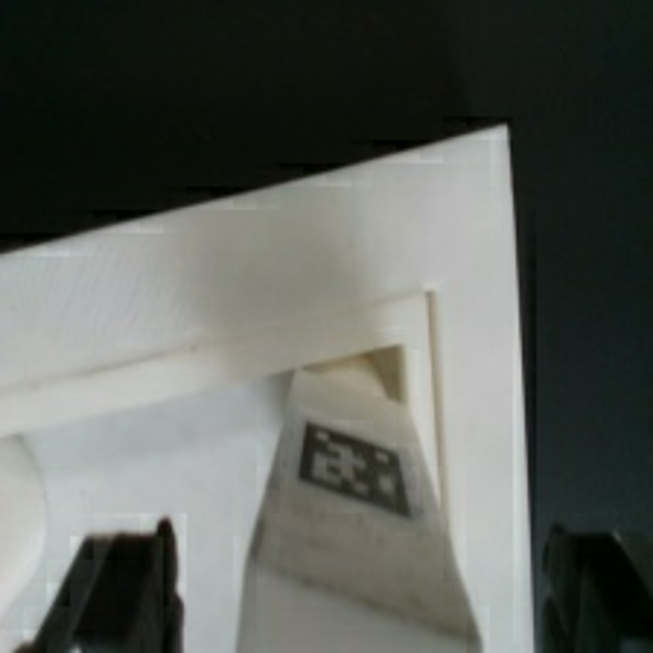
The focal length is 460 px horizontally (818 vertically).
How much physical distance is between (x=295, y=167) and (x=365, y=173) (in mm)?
34

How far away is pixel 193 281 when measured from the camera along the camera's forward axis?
0.117 m

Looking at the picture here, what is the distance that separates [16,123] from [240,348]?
0.284 ft

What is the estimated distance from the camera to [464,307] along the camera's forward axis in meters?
0.117

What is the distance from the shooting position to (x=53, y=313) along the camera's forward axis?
119mm

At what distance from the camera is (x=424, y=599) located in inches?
2.48

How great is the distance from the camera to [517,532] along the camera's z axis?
0.121 m

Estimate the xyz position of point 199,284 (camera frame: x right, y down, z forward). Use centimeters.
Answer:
(-3.4, -0.5, 11.7)

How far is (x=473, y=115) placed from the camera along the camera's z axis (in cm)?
13.9

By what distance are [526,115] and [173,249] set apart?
10.4 cm

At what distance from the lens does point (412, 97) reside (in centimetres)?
13.9

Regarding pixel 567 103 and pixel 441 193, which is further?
pixel 567 103

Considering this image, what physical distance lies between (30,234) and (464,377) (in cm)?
13.4

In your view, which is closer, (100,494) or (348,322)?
(348,322)

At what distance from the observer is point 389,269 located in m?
0.116

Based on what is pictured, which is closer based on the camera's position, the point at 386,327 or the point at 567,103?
the point at 386,327

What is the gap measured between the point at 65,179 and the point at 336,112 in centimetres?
8.5

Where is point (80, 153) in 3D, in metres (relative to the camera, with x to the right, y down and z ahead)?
(-0.077, -0.029, 0.143)

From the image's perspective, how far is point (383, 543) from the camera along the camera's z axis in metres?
0.069

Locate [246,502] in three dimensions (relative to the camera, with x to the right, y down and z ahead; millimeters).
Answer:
(-27, 33, 148)

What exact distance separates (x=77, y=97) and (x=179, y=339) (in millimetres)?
61
